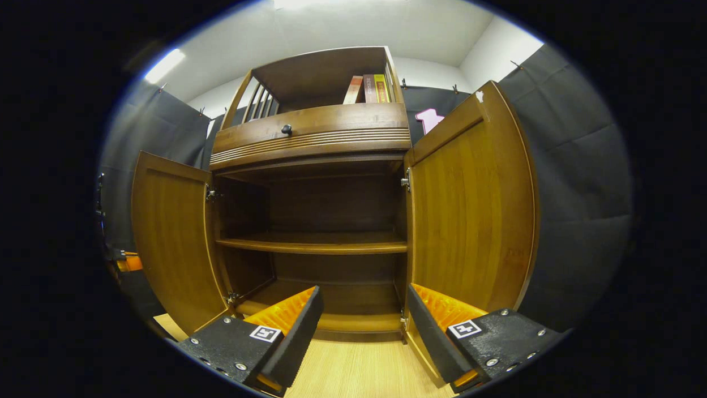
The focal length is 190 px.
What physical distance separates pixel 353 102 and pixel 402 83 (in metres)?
0.827

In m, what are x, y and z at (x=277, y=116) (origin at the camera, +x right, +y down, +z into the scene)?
(-0.210, -0.256, 0.418)

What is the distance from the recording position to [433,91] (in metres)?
1.006

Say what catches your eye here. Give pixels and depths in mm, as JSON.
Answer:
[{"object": "cabinet", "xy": [327, 137], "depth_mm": 396}]

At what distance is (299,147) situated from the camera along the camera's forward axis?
0.398m

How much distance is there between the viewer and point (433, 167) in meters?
0.263

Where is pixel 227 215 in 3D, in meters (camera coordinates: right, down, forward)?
(-0.418, 0.061, 0.494)

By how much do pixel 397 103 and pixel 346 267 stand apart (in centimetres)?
73.3

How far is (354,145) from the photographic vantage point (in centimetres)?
38.7

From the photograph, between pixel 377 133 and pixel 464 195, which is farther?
pixel 377 133

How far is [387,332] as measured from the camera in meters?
0.372

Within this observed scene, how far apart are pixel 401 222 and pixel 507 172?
402mm

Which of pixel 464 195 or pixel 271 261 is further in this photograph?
pixel 271 261

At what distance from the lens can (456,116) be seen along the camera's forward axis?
6.75 inches

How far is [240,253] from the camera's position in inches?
21.11

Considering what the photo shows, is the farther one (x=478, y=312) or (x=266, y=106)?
(x=266, y=106)

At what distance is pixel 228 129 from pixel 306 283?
2.567ft

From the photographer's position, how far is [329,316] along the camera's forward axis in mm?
462
